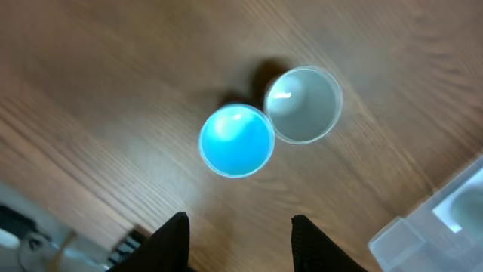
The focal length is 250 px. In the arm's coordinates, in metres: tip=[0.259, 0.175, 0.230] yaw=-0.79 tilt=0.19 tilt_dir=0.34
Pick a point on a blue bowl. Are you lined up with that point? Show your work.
Blue bowl: at (237, 134)
Where the gripper would land: (228, 123)
Gap right in the picture: about 0.010 m
Gap up in the picture: about -0.014 m
Picture right, in the arm's axes = (cos(yaw), sin(yaw)) = (cos(-0.79), sin(-0.79)) = (0.704, -0.710)
Picture up, in the arm's axes = (-sin(yaw), cos(yaw)) = (0.710, 0.704)
Move = gap right * picture right + gap up * picture up = 0.010 * (0.704, -0.710) + (-0.014) * (0.710, 0.704) = (-0.003, -0.017) m
Target = tip + move = (0.259, 0.175) + (-0.003, -0.017) = (0.256, 0.158) m
Distance to move = sqrt((-0.003)^2 + (-0.017)^2) = 0.017 m
Lined up (within 0.02 m)? 0.017 < 0.02, so yes
